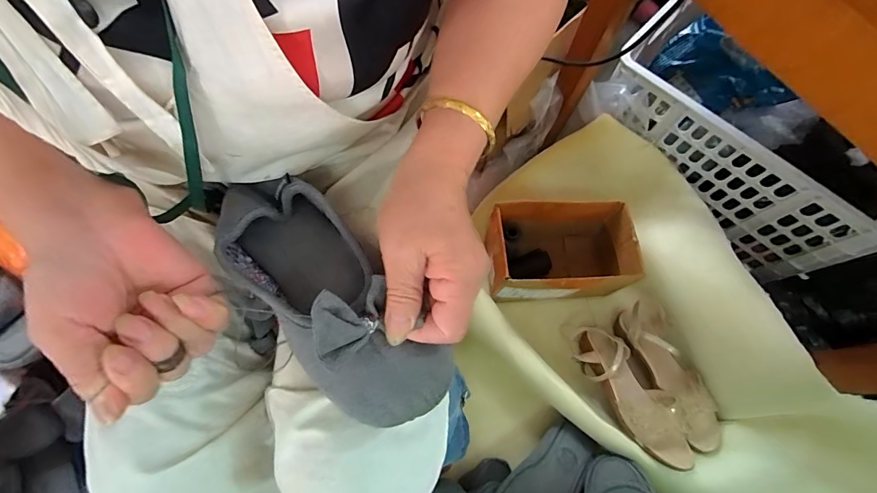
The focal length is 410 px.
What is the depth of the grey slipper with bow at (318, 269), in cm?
29.3
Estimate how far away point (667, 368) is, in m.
0.659
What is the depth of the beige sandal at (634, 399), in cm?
67.6
